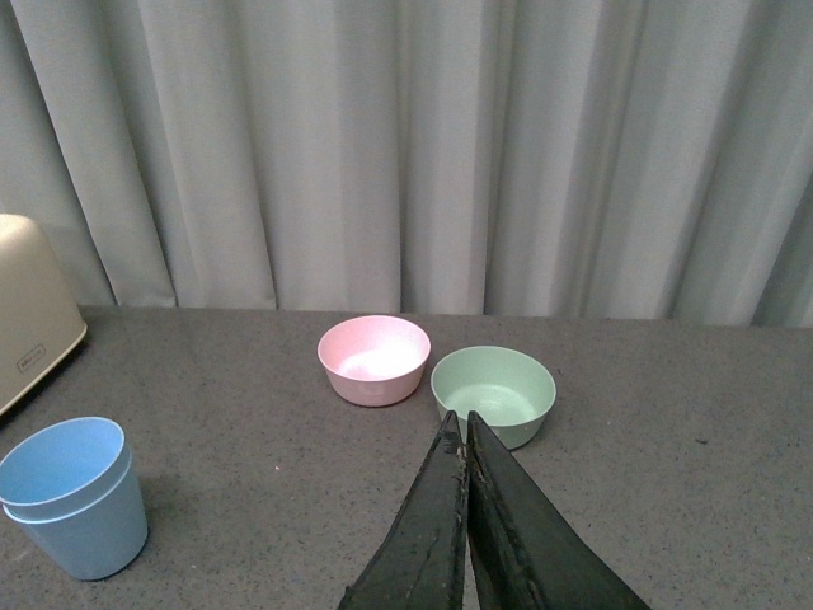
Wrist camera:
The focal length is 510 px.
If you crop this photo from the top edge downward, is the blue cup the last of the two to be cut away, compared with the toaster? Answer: yes
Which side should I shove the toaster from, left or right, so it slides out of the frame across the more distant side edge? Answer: left
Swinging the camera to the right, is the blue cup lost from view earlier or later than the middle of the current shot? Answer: earlier
